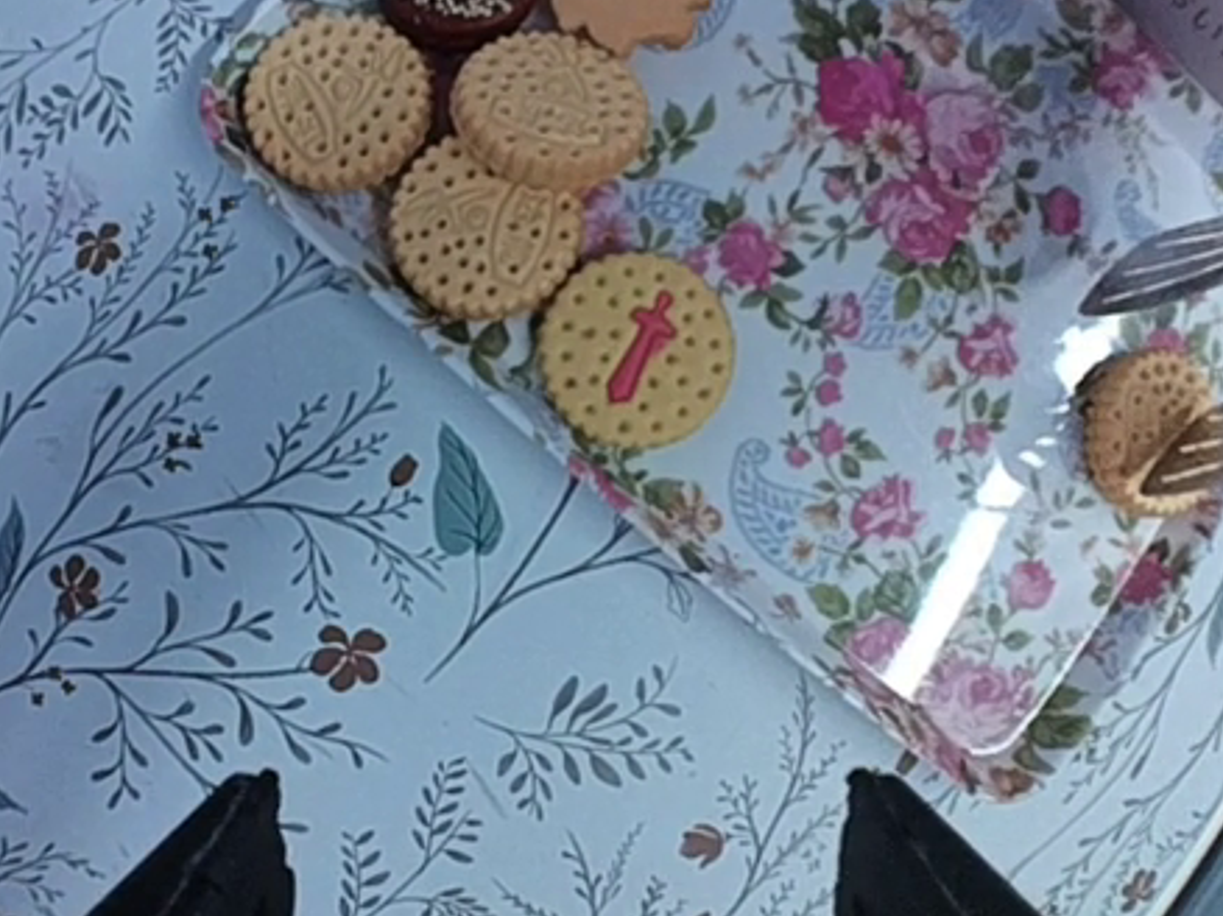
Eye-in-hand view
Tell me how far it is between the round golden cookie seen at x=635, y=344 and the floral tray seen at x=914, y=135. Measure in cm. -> 10.1
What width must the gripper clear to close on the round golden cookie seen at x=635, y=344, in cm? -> 4.7
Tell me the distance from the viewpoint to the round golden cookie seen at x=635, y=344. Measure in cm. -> 23.1
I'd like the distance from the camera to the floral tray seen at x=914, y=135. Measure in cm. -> 24.9
